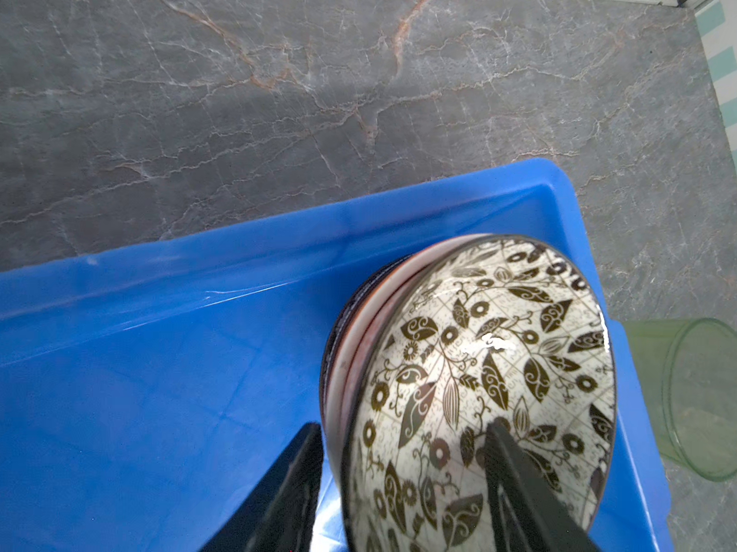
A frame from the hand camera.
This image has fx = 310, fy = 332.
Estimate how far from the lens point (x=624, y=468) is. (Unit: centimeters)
13.5 cm
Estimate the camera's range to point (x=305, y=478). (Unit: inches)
3.4 in
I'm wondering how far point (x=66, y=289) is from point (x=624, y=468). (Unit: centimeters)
21.9 cm
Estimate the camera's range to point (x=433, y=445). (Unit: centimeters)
13.8 cm
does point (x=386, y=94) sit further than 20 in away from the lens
Nope
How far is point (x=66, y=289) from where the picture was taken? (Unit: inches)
3.5 in
